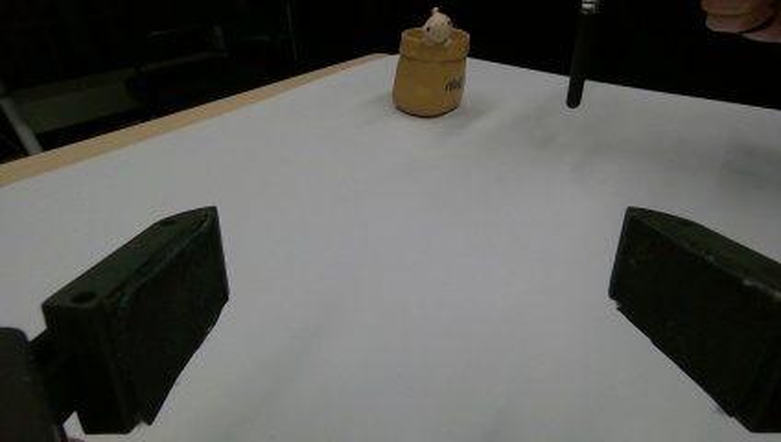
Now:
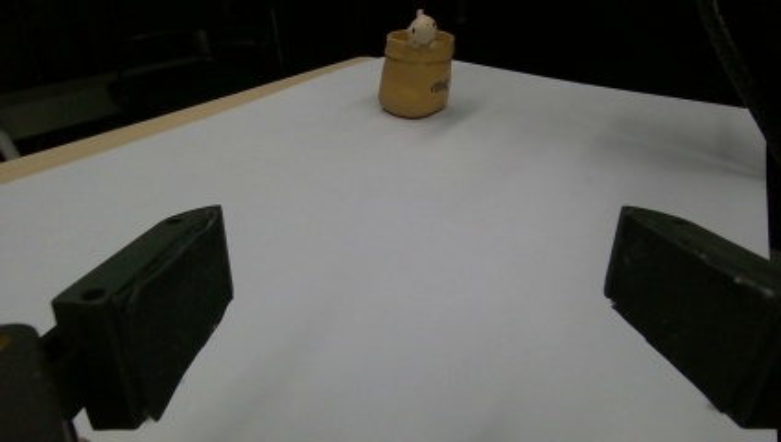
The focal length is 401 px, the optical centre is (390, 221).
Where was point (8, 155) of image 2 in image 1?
[31, 149]
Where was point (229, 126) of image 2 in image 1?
[244, 123]
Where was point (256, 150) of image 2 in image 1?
[270, 147]
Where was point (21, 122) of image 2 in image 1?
[43, 116]
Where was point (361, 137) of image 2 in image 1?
[375, 135]
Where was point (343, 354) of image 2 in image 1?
[353, 354]
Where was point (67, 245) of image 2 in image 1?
[86, 240]
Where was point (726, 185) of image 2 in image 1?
[748, 188]
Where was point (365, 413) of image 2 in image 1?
[374, 414]
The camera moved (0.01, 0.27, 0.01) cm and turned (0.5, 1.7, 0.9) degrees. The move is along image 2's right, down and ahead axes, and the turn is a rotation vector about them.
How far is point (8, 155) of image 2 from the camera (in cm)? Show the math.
In image 1: (31, 149)
Lens distortion: small
With the camera's turn undone = (31, 149) rotated by (-0.5, -1.7, -0.9) degrees = (8, 157)
Parallax in y = 157 − 155 = 2 px, too small to triangulate
Estimated depth ≈ 129.8 cm
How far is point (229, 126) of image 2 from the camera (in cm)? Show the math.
In image 1: (244, 123)
Lens distortion: small
With the camera's turn undone = (244, 123) rotated by (-0.5, -1.7, -0.9) degrees = (229, 128)
Parallax in y = 128 − 126 = 2 px, too small to triangulate
Estimated depth ≈ 42.4 cm
